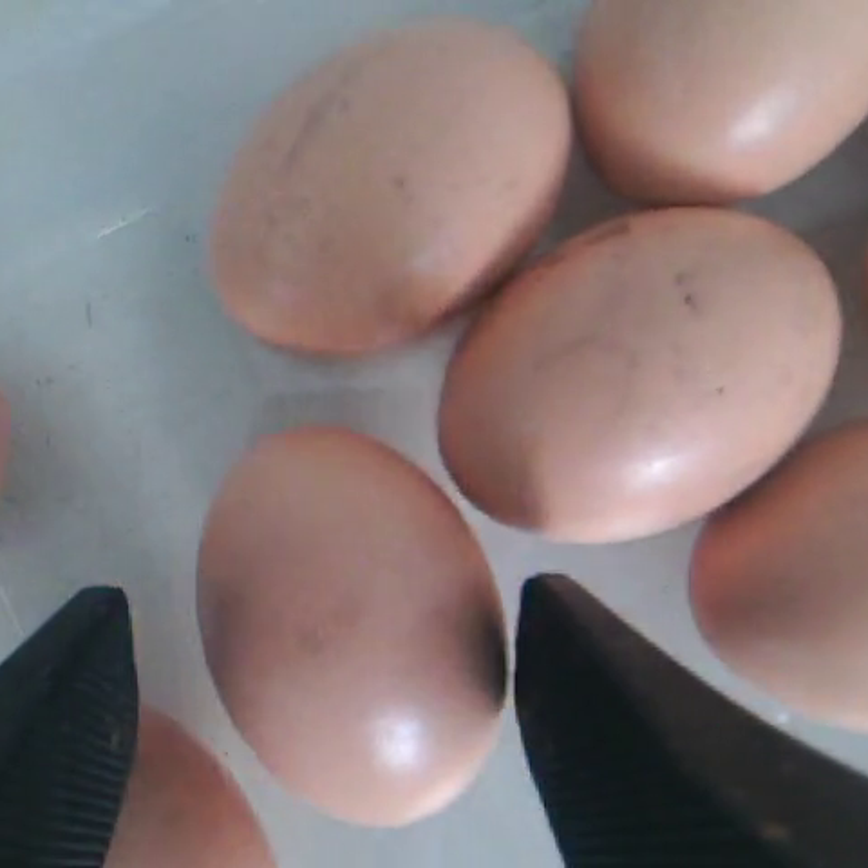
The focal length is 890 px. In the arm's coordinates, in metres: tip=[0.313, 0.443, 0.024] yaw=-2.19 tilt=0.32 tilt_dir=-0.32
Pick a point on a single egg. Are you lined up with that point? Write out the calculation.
Single egg: pixel (351, 624)
Going straight down, the gripper lands at: (323, 648)
Error right in the image ≈ 0.004 m
Error up in the image ≈ 0.007 m
Image right, in the arm's axes = (cos(yaw), sin(yaw)) = (cos(-2.19), sin(-2.19)) = (-0.580, -0.814)
Image up, in the arm's axes = (-sin(yaw), cos(yaw)) = (0.814, -0.580)
Move = error right · image right + error up · image up = 0.004 · (-0.580, -0.814) + 0.007 · (0.814, -0.580) = (0.003, -0.007) m
New position = tip + move = (0.313, 0.443) + (0.003, -0.007) = (0.316, 0.436) m
Length of the move = √(0.003² + (-0.007)²) = 0.008 m
Lined up (within 0.02 m)? 0.008 < 0.02, so yes
